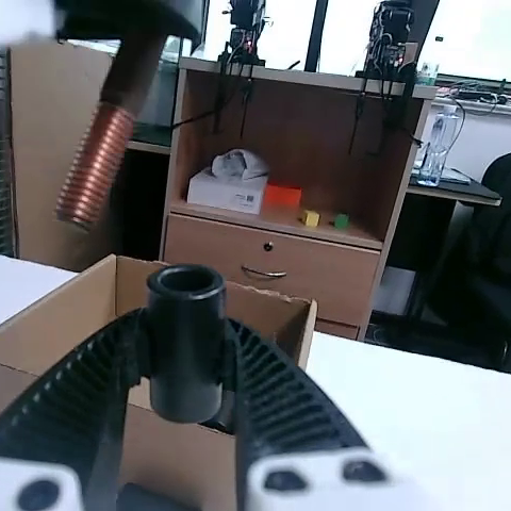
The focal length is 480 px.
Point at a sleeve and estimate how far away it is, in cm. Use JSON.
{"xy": [185, 318], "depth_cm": 12.2}
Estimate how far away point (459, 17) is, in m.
2.114
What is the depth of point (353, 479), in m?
0.075
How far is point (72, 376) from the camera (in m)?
0.106
